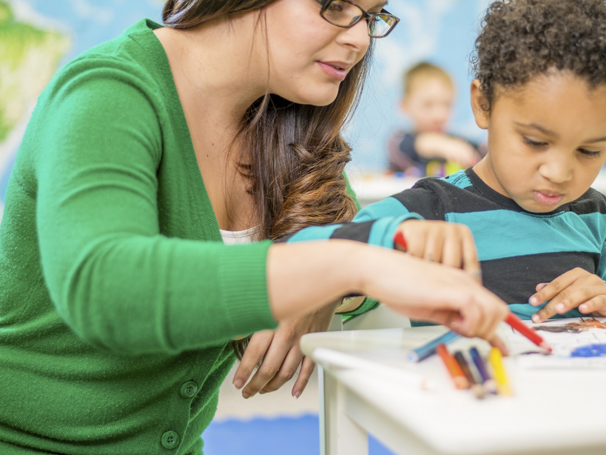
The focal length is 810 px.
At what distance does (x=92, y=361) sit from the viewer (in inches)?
37.9

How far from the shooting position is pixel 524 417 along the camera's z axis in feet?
1.95

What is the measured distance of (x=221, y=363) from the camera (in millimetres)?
1123

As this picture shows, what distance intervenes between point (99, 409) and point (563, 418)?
572 millimetres

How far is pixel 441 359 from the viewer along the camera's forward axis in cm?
76

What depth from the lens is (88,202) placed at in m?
0.76

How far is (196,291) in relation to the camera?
708 millimetres

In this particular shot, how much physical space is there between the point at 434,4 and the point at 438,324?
11.1 ft

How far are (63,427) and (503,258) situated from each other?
59cm

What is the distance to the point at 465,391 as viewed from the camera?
663 mm

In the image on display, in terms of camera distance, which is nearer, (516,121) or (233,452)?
(516,121)

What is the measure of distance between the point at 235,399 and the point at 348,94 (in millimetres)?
1636

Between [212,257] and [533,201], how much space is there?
1.71 ft

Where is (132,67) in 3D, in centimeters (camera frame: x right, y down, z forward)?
(-19, -18, 93)

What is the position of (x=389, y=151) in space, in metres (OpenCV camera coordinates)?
(0.42, -0.37, 3.92)

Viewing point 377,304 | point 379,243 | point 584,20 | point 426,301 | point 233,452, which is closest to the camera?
point 426,301

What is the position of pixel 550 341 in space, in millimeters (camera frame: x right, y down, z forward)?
(260, 120, 841)

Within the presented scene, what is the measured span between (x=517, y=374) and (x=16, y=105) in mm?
3433

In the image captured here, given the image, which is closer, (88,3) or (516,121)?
(516,121)

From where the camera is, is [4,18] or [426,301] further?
[4,18]

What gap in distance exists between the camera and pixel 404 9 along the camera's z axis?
411 cm

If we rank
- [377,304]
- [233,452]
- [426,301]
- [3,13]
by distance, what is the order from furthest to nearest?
[3,13] > [233,452] > [377,304] > [426,301]

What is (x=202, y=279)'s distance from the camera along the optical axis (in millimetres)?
710
